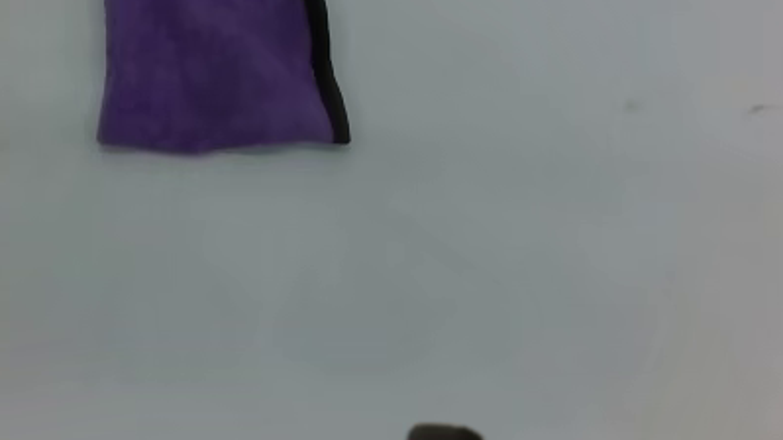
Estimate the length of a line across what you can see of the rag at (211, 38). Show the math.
Actual size ~ 10.7 cm
Opposite edges: (106, 38), (328, 38)
Size in pixels = 328 - 106 = 222 px
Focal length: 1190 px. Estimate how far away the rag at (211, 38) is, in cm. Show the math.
Distance = focal length * actual size / size in pixels = 1190 * 10.7 / 222 = 57.4 cm
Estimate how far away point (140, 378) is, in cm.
49.3
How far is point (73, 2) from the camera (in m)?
0.594
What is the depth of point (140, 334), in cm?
50.3
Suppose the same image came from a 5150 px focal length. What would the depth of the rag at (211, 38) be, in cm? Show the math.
Distance = focal length * actual size / size in pixels = 5150 * 10.7 / 222 = 248.2 cm
